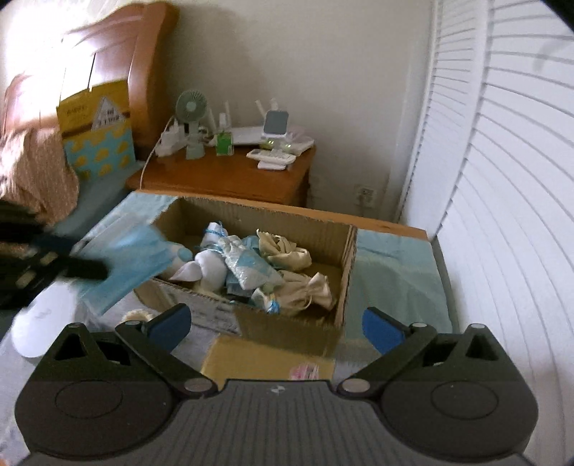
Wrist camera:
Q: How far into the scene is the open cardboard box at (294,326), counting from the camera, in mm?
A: 210 millimetres
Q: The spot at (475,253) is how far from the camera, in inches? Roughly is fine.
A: 11 inches
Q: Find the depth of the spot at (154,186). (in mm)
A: 653 millimetres
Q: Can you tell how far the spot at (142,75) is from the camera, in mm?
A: 665 millimetres
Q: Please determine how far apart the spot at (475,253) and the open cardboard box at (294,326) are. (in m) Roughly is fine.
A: 0.25 metres
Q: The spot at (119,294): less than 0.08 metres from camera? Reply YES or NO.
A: NO
